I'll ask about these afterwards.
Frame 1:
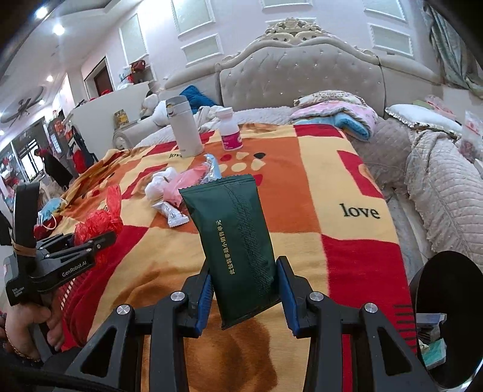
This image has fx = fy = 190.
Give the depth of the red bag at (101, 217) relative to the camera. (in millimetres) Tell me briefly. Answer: Close to 204mm.
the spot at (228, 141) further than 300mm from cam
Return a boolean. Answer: true
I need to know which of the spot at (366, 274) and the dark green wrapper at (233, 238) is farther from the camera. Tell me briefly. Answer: The spot at (366, 274) is more distant.
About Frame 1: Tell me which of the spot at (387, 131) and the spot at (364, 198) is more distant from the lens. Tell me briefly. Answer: It would be the spot at (387, 131).
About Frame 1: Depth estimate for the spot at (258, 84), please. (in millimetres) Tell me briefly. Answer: That's 1297mm.
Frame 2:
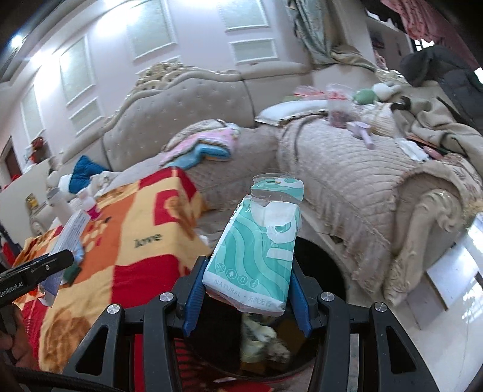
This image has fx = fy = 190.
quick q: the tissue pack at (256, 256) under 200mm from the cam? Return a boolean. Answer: true
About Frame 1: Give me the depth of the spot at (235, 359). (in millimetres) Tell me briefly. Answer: Around 116mm.
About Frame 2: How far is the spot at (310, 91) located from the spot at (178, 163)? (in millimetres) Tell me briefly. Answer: About 1237mm, straight-line.
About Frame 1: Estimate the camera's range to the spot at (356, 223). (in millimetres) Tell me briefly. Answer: Around 196mm.
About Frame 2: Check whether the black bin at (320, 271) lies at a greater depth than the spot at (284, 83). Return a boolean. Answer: false
